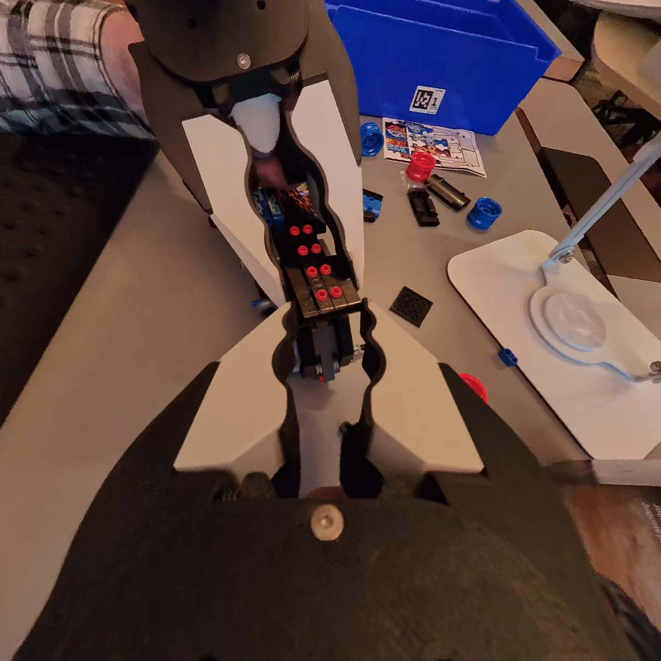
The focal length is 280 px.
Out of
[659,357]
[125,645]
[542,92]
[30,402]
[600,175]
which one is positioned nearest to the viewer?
[125,645]

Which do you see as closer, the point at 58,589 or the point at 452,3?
the point at 58,589

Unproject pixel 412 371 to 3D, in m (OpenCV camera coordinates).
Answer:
(0.026, 0.013, 0.089)

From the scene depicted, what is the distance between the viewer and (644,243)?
363mm

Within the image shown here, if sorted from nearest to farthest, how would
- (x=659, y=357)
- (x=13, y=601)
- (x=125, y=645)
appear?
1. (x=125, y=645)
2. (x=13, y=601)
3. (x=659, y=357)

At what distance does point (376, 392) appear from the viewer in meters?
0.08

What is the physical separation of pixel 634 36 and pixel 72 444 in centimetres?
43.1

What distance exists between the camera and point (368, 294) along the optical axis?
10.25 inches

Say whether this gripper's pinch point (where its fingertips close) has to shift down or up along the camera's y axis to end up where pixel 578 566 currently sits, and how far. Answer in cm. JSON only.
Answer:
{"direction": "down", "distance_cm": 5.6}

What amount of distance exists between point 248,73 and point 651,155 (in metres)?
0.26

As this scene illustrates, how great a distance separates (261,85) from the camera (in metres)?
0.14

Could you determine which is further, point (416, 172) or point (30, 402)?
point (416, 172)

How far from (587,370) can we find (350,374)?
8.69 inches

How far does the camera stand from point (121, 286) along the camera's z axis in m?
0.23

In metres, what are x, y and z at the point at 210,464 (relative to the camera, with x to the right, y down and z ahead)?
(-0.027, 0.030, 0.062)

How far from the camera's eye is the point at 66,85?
193mm

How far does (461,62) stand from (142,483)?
0.51m

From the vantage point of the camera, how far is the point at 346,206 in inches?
5.65

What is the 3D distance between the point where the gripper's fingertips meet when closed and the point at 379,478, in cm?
12.3

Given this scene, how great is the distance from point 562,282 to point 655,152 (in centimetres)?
13.2

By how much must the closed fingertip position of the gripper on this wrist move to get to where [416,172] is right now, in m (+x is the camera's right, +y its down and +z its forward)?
(0.106, -0.180, 0.190)

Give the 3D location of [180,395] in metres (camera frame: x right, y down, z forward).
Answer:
(-0.043, 0.019, 0.079)

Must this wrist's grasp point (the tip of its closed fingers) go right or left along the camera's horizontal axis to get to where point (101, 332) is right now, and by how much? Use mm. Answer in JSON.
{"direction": "left", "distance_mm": 172}

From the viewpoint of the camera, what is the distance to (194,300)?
23.1cm

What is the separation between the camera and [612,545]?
0.13 metres

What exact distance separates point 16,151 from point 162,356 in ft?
0.78
